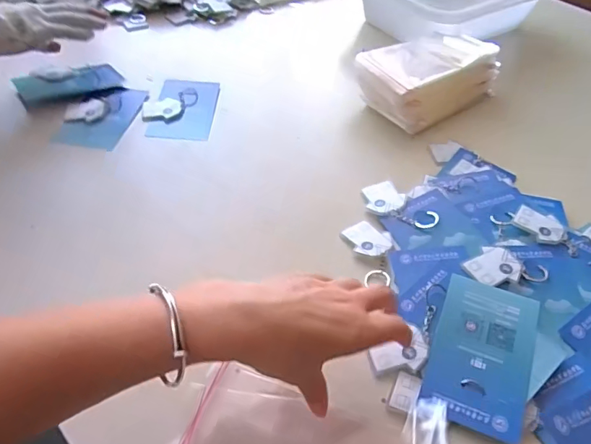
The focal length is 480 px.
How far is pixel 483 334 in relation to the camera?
1.400 ft

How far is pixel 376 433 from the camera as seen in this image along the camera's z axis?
38.6 centimetres

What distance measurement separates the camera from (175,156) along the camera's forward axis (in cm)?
61.5

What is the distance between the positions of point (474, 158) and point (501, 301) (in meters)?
0.24

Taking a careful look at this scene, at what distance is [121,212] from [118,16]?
0.47 metres

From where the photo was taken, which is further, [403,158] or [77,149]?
[403,158]

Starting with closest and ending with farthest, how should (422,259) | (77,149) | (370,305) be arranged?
(370,305)
(422,259)
(77,149)

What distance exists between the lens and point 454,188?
0.57 m

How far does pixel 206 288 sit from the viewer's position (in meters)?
0.31

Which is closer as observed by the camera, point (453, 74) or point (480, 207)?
point (480, 207)

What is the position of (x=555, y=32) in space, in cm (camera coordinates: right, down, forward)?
(48.2, -35.1, 89.4)

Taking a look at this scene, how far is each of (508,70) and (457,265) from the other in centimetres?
62.7

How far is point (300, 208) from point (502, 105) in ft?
1.89

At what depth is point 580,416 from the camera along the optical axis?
1.028 ft

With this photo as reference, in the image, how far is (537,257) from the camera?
486mm

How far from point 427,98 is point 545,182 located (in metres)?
0.47

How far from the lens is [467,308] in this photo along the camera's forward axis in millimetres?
443

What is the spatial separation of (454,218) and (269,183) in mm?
237

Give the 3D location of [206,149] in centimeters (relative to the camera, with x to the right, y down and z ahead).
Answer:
(-11.7, -9.5, 63.3)

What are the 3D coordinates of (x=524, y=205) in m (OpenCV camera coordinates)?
(0.251, -0.018, 0.530)

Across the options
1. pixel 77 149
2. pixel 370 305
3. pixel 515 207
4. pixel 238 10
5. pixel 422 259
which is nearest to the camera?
pixel 370 305

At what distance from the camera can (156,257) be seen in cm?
52.9

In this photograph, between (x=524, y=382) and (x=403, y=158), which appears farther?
(x=403, y=158)
